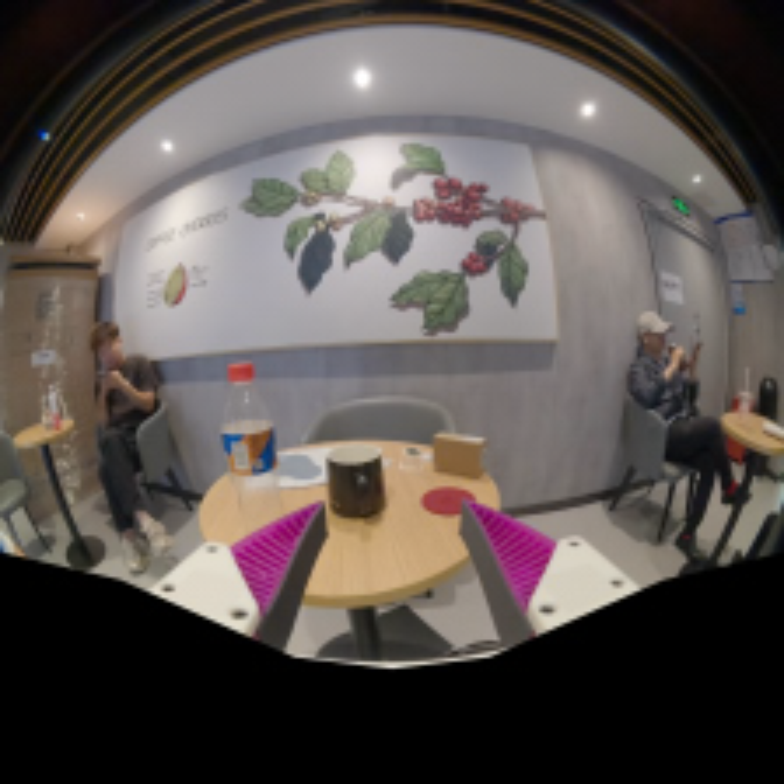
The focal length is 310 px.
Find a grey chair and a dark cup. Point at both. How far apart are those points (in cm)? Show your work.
Grey chair: at (379, 421), depth: about 141.8 cm
Dark cup: at (355, 488), depth: about 43.9 cm
Offset across the image: about 0.3 cm
Depth offset = 141.8 - 43.9 = 97.9 cm
Distance = sqrt(offset across the image^2 + depth offset^2) = sqrt(0.3^2 + 97.9^2) = 97.9 cm
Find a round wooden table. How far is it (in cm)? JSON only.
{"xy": [351, 554], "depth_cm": 35.4}
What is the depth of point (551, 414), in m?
1.515
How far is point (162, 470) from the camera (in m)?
1.408
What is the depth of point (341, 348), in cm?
152.5
